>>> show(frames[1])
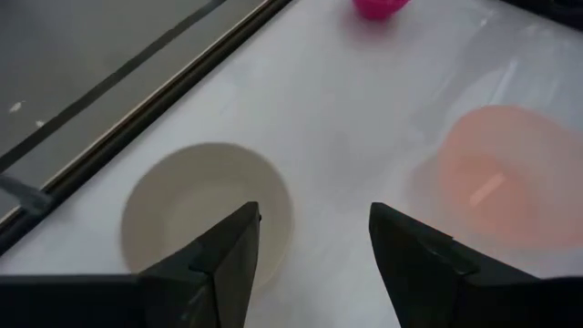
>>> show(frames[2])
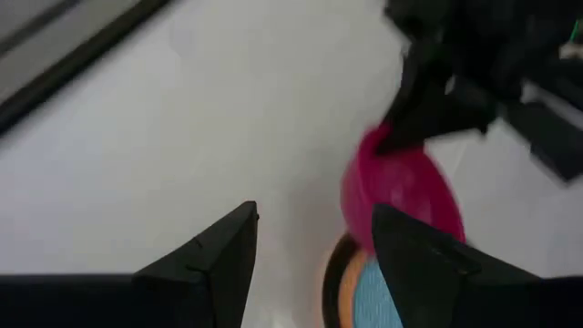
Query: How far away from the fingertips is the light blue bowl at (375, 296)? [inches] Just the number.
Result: 9.8
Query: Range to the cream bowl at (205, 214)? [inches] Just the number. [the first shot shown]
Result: 14.4
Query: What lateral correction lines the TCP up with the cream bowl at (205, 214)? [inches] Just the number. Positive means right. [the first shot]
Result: -4.8
